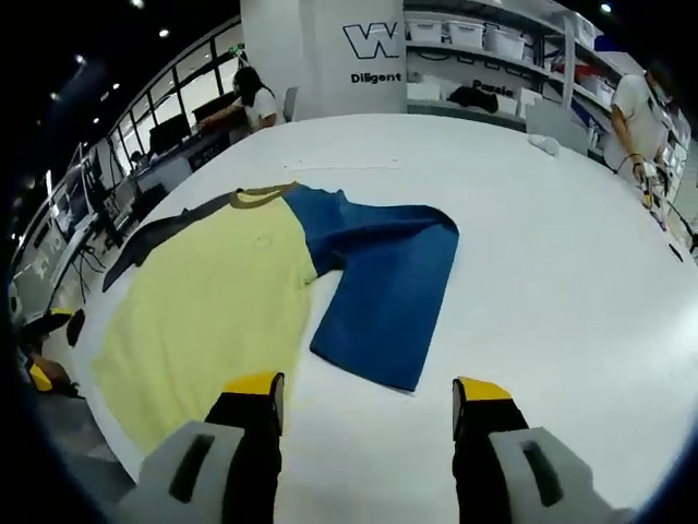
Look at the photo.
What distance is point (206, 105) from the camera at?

It's 208.4 cm away.

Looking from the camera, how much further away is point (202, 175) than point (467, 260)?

It's 33.1 cm farther away.

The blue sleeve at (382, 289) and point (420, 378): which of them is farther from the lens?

The blue sleeve at (382, 289) is the farther one.

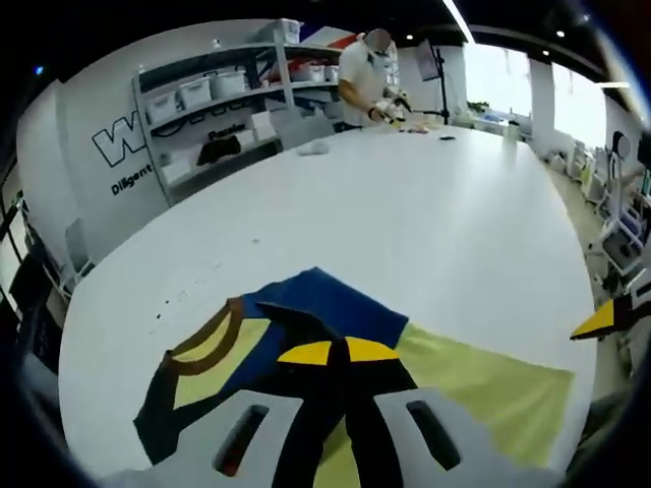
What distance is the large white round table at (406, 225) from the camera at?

It's 35.1 cm away.

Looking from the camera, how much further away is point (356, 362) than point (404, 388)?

It's 2.1 cm farther away.

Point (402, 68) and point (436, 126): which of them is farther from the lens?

Point (402, 68) is the farther one.

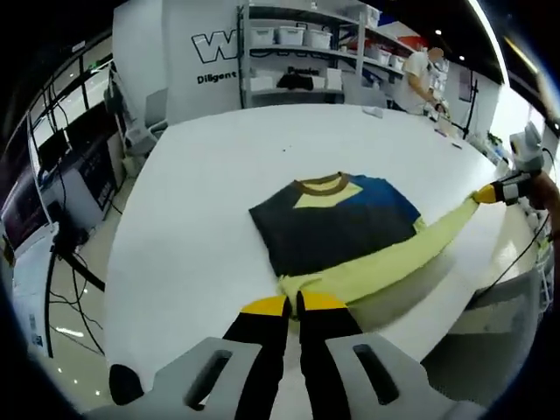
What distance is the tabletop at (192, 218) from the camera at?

It's 33.9 cm away.

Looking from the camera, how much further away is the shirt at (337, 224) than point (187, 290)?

It's 8.7 cm farther away.

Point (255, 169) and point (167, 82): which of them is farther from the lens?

Point (167, 82) is the farther one.

